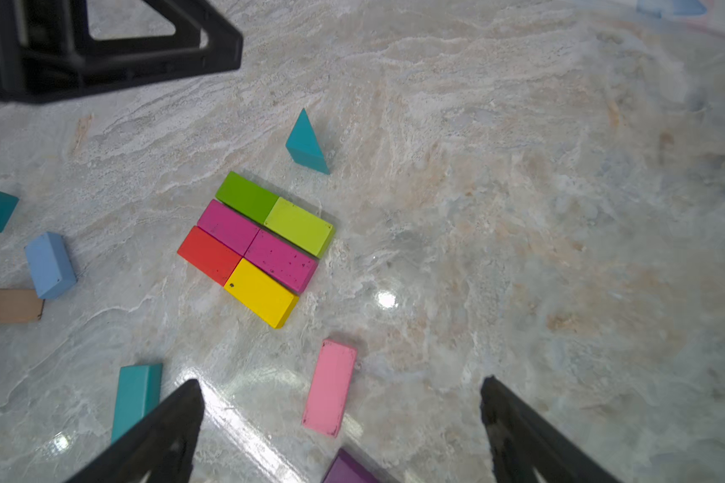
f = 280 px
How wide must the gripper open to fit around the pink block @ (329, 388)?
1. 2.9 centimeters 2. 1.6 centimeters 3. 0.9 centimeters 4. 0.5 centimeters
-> 1
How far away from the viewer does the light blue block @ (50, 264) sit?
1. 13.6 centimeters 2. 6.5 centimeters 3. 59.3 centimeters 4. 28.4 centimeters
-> 4
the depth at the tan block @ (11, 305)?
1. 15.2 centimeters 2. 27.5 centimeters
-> 2
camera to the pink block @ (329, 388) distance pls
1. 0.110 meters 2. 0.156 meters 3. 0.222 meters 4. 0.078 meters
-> 3
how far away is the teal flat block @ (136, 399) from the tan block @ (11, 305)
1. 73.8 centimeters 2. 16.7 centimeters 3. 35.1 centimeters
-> 2
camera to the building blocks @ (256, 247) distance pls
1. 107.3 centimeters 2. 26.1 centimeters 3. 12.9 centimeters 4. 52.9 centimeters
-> 2
